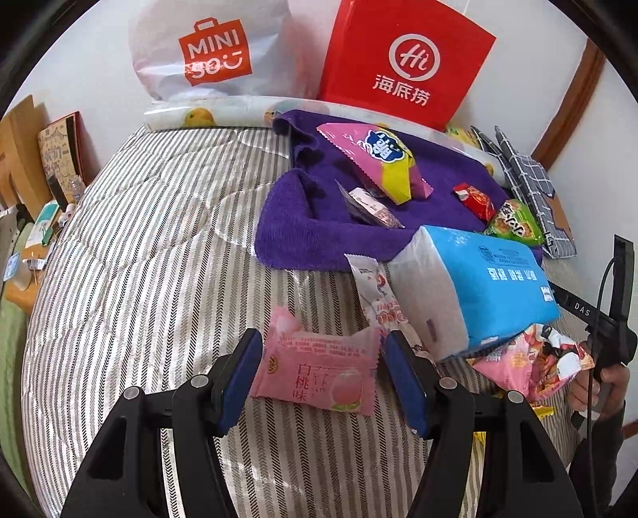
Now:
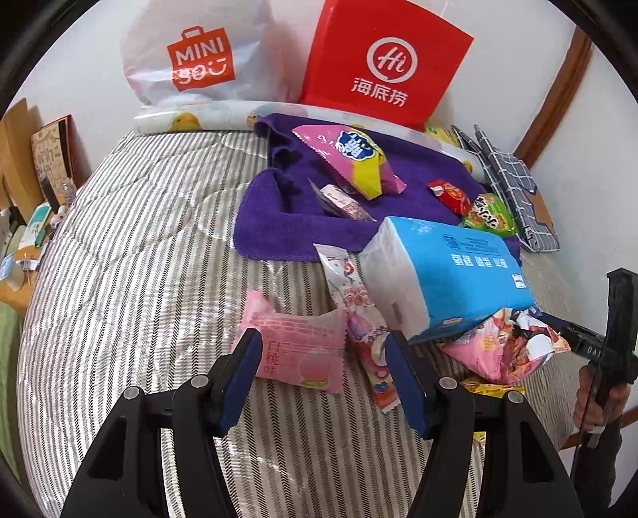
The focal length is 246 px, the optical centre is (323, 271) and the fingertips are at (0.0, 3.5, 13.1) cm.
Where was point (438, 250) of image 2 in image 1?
[475, 263]
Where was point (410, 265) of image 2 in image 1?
[449, 280]
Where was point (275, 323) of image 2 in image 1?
[305, 344]
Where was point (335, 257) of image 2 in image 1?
[367, 269]
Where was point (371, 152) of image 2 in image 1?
[401, 153]
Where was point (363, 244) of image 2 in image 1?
[394, 253]
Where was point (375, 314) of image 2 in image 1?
[409, 331]
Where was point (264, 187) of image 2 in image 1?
[289, 189]
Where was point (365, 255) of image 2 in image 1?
[395, 265]
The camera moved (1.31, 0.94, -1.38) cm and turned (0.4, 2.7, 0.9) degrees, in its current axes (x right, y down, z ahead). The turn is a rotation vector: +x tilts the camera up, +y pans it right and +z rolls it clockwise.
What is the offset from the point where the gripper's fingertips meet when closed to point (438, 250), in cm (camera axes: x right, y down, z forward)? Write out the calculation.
In image 1: (475, 263)
Lens distortion: too large to triangulate
Estimated depth ≈ 15.8 cm
Right of the camera ≈ 8.0 cm
Down from the camera ≈ -1.5 cm
Offset = (right, down, depth) − fingertips = (8.0, -1.5, 15.8) − (0.0, 3.5, 13.1) = (8.0, -5.0, 2.7) cm
Between the fingers? no
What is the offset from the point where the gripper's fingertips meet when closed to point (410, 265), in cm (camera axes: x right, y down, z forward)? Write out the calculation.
In image 1: (449, 280)
Lens distortion: too large to triangulate
Estimated depth ≈ 14.7 cm
Right of the camera ≈ 5.4 cm
Down from the camera ≈ -0.4 cm
Offset = (right, down, depth) − fingertips = (5.4, -0.4, 14.7) − (0.0, 3.5, 13.1) = (5.4, -3.9, 1.6) cm
Between the fingers? no
